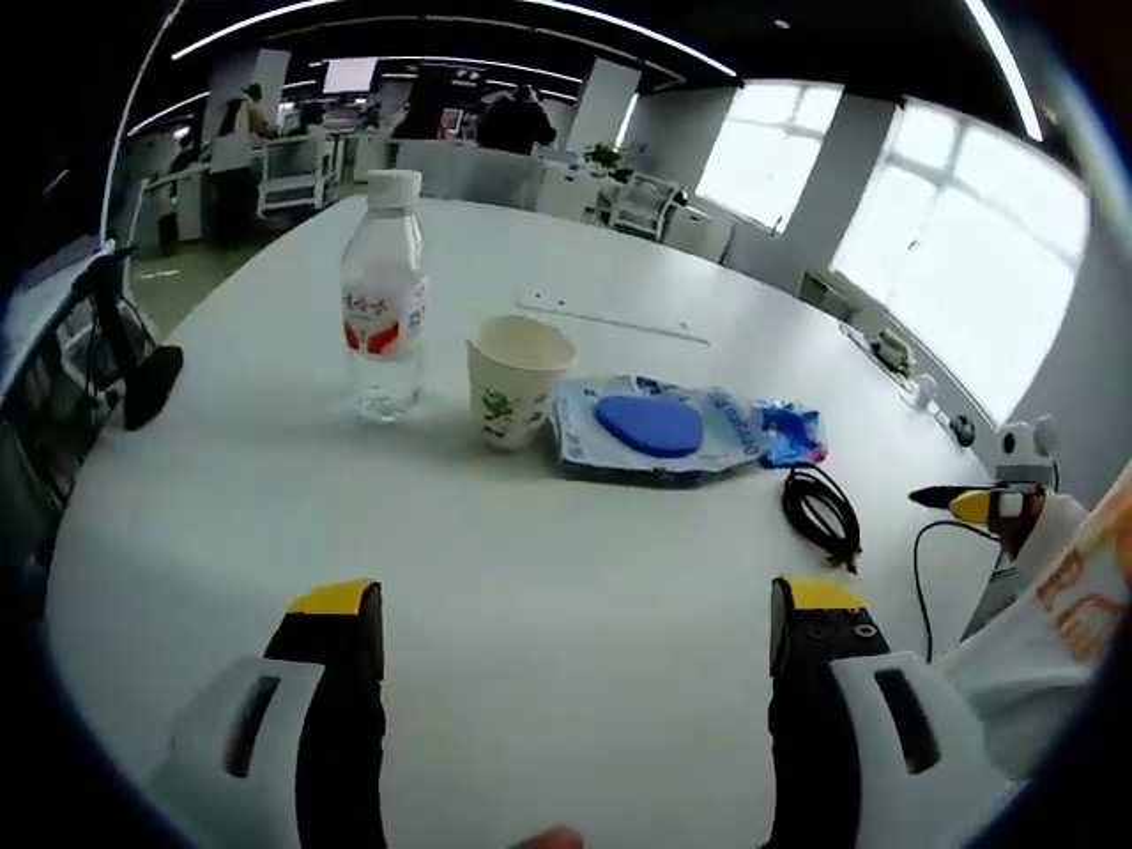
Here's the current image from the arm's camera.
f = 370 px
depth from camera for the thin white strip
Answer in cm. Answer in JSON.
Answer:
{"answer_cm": 49.2}
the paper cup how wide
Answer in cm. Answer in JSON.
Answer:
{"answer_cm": 6.2}
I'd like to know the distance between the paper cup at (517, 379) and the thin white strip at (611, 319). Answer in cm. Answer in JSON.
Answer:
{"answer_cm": 30.2}
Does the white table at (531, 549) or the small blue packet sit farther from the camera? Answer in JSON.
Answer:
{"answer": "small blue packet"}
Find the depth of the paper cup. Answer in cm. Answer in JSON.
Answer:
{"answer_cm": 22.4}
